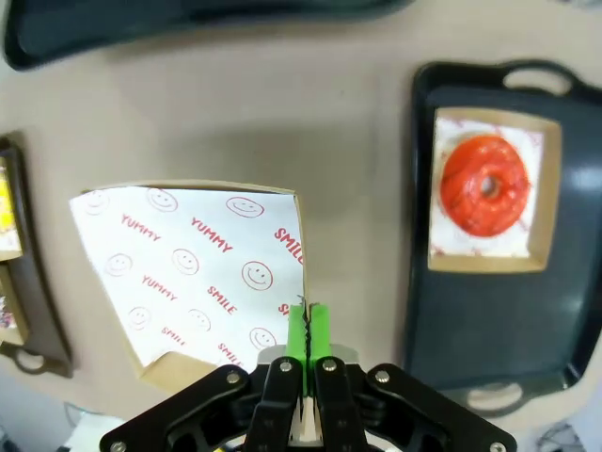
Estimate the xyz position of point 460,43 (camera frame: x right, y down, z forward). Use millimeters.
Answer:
(154, -185, 272)

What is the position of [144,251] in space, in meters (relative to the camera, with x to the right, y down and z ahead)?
(-0.082, 0.009, 0.165)

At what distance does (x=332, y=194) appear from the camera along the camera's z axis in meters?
0.329

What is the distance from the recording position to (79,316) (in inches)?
16.33

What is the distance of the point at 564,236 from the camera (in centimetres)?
30.8

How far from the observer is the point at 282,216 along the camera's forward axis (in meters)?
0.143

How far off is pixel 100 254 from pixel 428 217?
268mm

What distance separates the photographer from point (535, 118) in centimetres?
27.8

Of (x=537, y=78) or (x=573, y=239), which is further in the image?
(x=573, y=239)

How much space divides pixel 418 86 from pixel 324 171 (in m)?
0.119

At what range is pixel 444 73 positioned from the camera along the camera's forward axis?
26.8 cm

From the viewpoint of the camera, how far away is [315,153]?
1.049 feet

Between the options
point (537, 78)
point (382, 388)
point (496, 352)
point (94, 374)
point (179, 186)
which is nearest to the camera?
point (382, 388)

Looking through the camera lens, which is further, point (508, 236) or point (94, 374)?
point (94, 374)

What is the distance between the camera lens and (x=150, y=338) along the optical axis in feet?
0.627

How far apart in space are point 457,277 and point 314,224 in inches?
6.37

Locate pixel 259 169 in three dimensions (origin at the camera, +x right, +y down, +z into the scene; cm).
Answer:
(-4.2, -6.4, 32.9)

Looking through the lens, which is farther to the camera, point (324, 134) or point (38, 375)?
point (38, 375)

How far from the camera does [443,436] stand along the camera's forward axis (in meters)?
0.076

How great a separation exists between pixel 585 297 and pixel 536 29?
328 mm

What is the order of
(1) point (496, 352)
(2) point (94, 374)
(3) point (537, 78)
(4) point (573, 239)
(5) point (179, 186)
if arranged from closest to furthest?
(5) point (179, 186), (3) point (537, 78), (4) point (573, 239), (1) point (496, 352), (2) point (94, 374)

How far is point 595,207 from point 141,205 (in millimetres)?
447

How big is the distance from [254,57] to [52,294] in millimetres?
434
